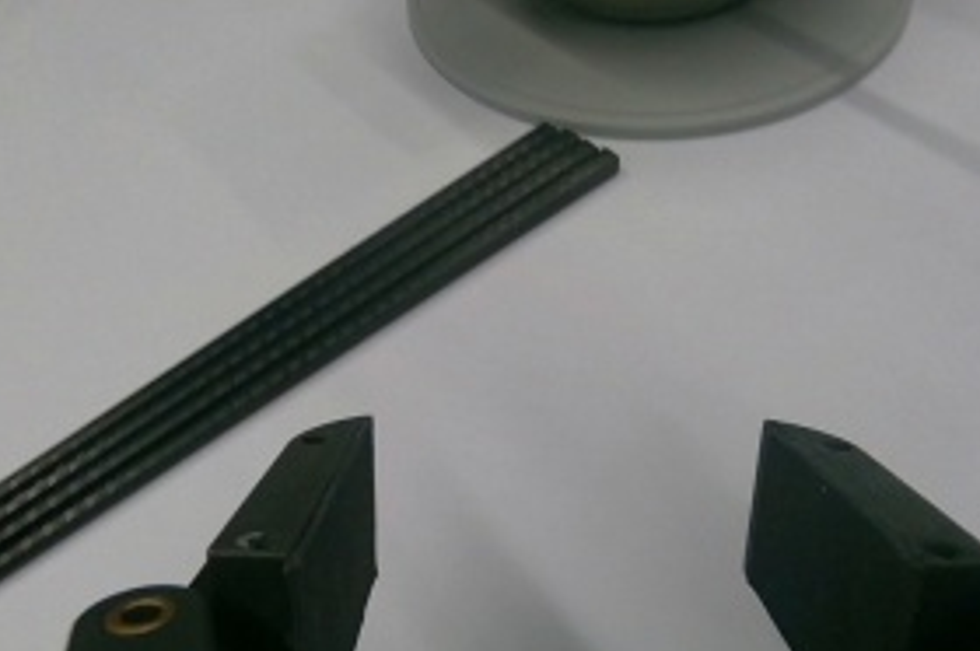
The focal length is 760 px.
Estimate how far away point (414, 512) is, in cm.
16.0
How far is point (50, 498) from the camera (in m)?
0.166
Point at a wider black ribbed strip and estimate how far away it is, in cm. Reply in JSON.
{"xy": [183, 407], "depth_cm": 17.5}
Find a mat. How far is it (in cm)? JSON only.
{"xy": [659, 68], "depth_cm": 22.0}
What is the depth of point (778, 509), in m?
0.093
